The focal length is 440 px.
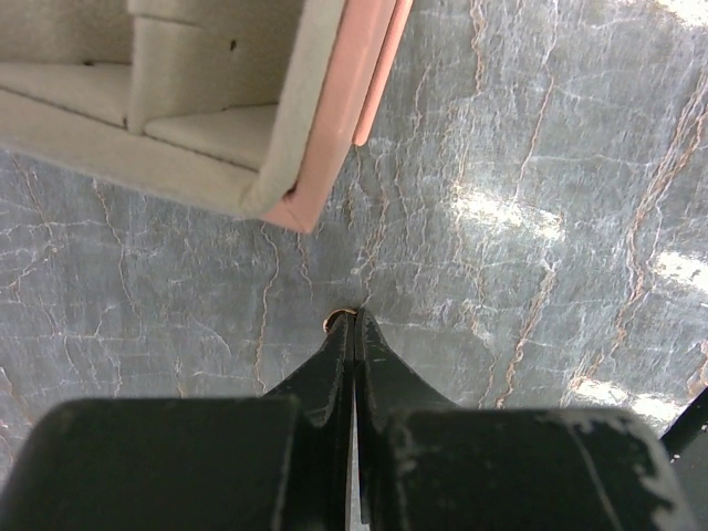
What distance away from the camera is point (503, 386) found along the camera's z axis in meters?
0.161

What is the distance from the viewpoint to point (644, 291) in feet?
0.458

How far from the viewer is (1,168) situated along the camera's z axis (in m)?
0.136

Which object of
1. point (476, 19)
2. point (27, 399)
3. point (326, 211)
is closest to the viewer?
point (476, 19)

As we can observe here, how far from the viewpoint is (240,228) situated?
14.0 cm

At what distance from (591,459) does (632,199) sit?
119 mm

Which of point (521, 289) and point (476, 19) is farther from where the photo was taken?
point (521, 289)

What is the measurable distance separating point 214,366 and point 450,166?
0.375ft

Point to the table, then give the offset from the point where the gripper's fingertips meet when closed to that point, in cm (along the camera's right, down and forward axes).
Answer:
(531, 221), offset (5.4, -3.2, -1.7)

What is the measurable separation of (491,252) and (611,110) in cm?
5.1

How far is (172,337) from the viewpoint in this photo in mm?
161

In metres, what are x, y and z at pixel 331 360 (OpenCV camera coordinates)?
(-0.007, 0.022, 0.102)

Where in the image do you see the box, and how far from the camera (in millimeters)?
[315, 166], 49 millimeters

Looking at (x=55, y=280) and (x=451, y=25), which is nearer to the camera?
(x=451, y=25)

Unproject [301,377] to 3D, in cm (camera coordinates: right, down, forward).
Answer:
(-1.2, 2.3, 9.1)

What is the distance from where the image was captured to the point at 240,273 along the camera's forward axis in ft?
0.483

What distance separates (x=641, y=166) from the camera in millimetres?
122

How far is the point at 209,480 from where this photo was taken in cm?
3.0

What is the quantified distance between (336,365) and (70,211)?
0.353 ft
